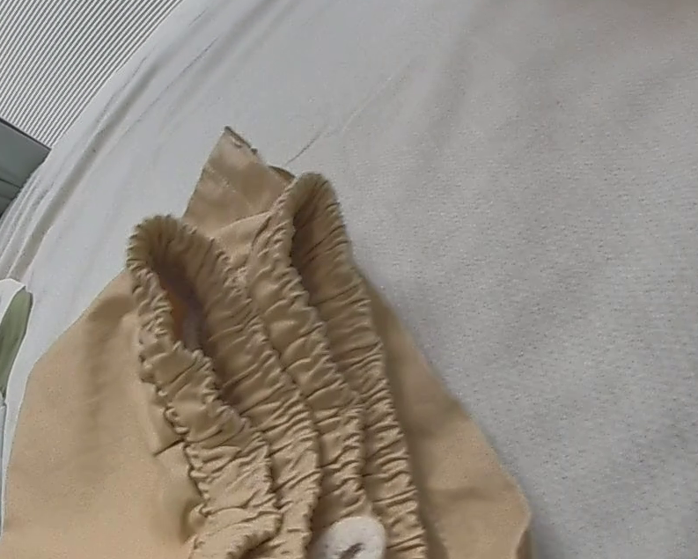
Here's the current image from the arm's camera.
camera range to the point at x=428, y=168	6.2in.
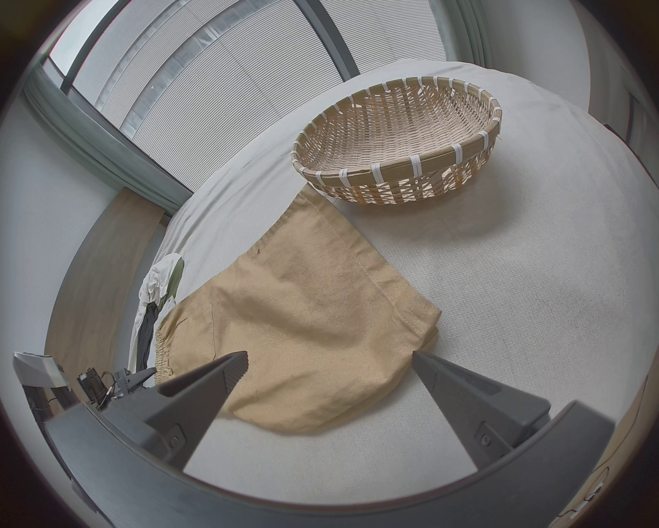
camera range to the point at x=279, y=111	34.6in.
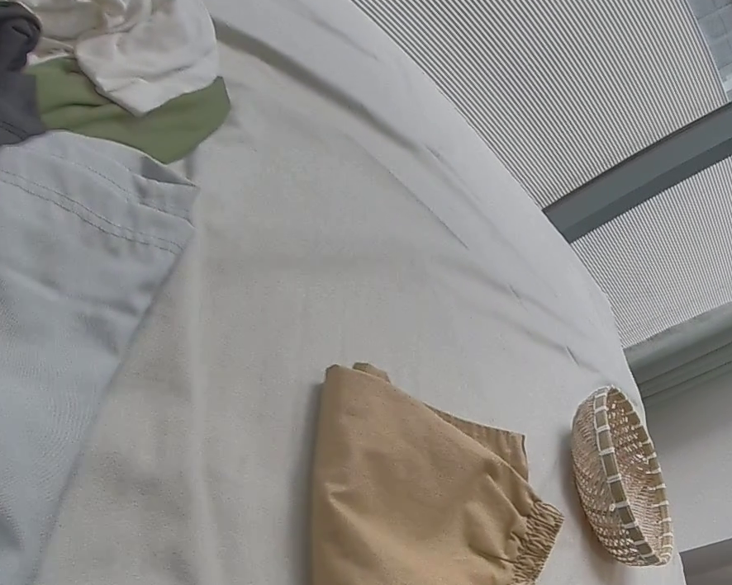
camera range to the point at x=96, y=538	6.1in.
